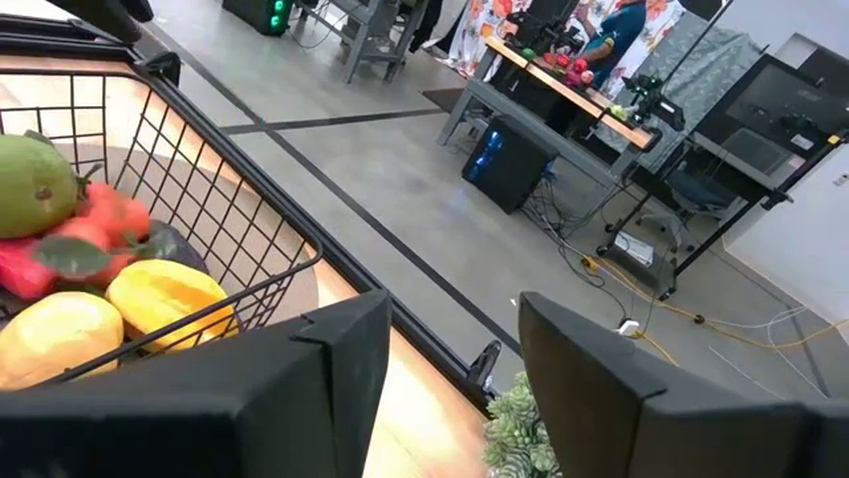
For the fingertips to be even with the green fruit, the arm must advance 216 mm.
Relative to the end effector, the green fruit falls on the left.
